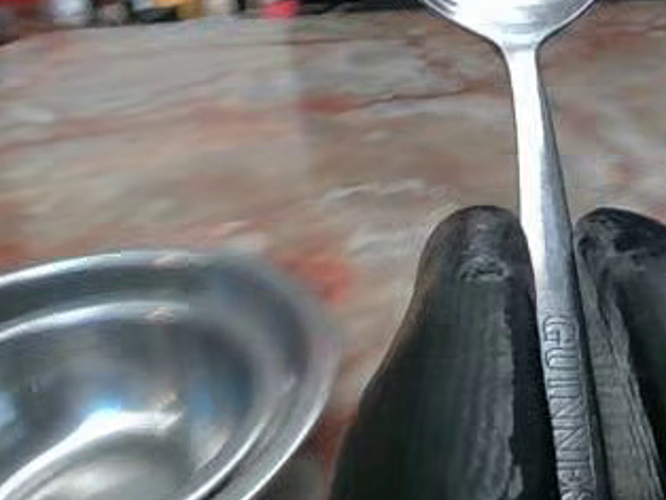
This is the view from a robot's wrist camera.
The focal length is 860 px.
How far is the surface at (x=590, y=429) from where the picture was taken? [millimeters]
=> 76 mm.
In this image, which is closer: the surface at (x=66, y=479) or the surface at (x=522, y=325)?
=> The surface at (x=522, y=325).
Please identify which of the surface at (x=656, y=90) and the surface at (x=155, y=492) is nearest the camera.
=> The surface at (x=155, y=492).
how far the surface at (x=155, y=492) from the surface at (x=590, y=429)
[millimeters]
=> 202 mm.
Estimate how far the surface at (x=522, y=325) lies from the surface at (x=113, y=354) in the physical scene. [millimeters]
=> 237 mm.
what depth is the surface at (x=177, y=174) at
[millimeters]
=> 534 mm.
Estimate the true distance between the surface at (x=656, y=90) and the surface at (x=66, y=479). [millimeters]
=> 464 mm.
So is the surface at (x=113, y=354) further from the camera than 150 mm, would you say? True or false?
=> True.
